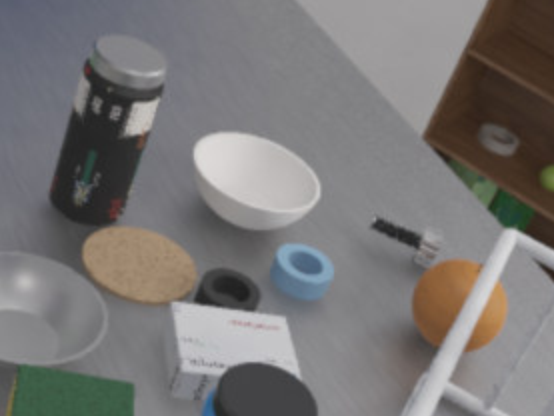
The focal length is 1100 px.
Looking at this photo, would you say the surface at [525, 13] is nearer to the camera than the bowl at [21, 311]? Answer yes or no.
no
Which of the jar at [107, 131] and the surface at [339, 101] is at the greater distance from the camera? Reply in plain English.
Depth comparison of the jar at [107, 131] and the surface at [339, 101]: the farther is the surface at [339, 101].
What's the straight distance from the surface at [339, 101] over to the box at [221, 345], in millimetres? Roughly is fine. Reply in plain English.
The actual distance between the surface at [339, 101] and the box at [221, 345] is close to 515 mm.
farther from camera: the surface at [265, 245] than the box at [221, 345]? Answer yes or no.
yes
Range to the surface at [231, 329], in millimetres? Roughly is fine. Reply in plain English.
The range from the camera to the surface at [231, 329] is 810 mm.
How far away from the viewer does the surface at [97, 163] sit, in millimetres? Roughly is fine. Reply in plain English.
The camera is separated from the surface at [97, 163] by 859 mm.
